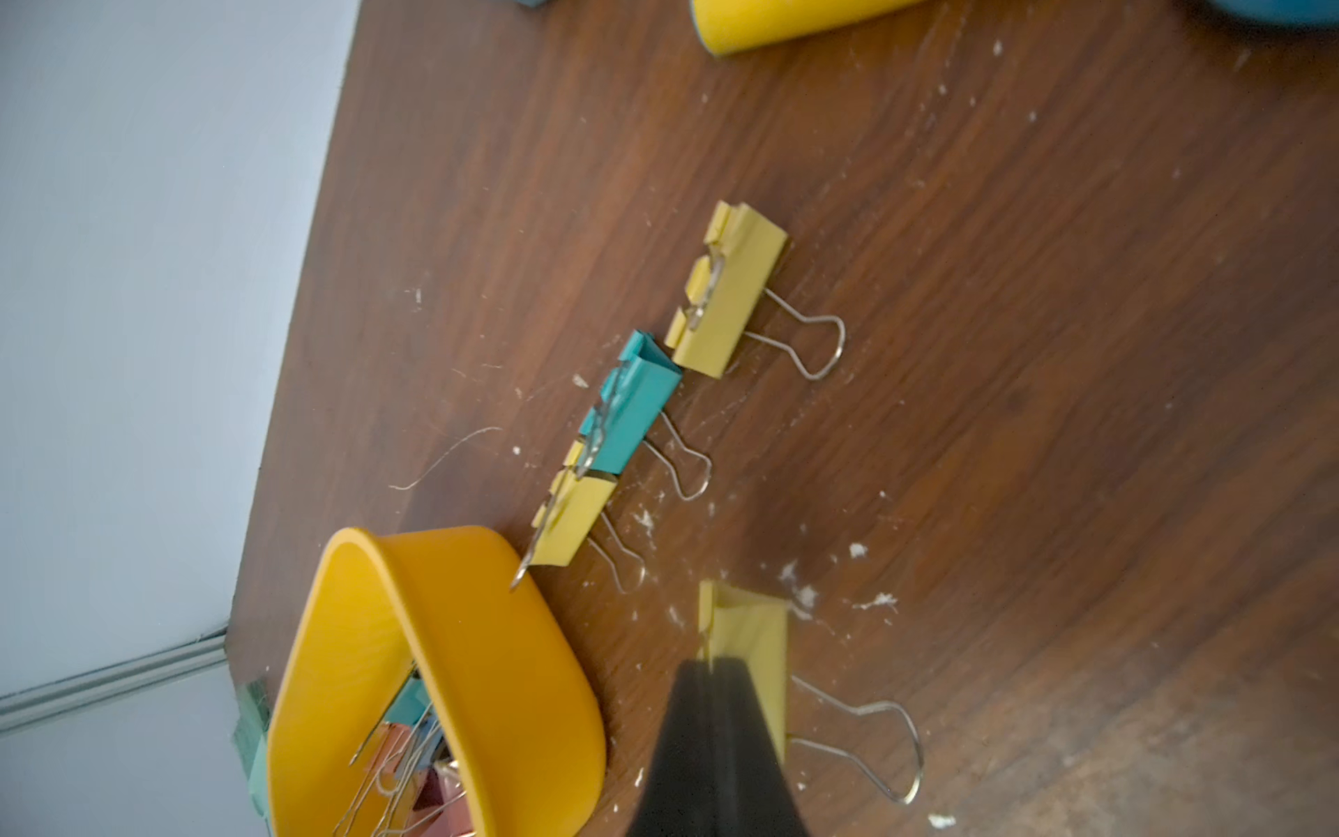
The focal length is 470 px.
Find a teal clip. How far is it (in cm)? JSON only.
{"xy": [644, 379], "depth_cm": 17.4}
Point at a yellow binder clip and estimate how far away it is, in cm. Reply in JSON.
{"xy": [746, 242], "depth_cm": 14.7}
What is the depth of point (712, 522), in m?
0.175
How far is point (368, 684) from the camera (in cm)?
31.4
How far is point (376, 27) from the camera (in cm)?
33.0
